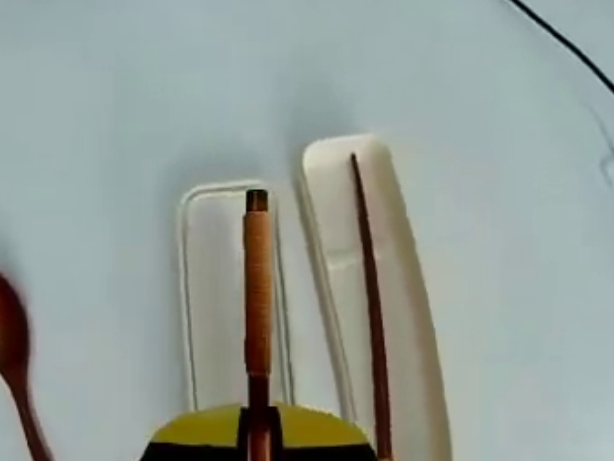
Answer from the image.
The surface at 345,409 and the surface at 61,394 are one hundred sixty millimetres apart.
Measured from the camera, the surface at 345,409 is one hundred ninety-three millimetres away.
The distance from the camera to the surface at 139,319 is one hundred eighty-nine millimetres.
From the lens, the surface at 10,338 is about one hundred sixty-one millimetres away.
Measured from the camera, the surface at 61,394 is one hundred seventy millimetres away.
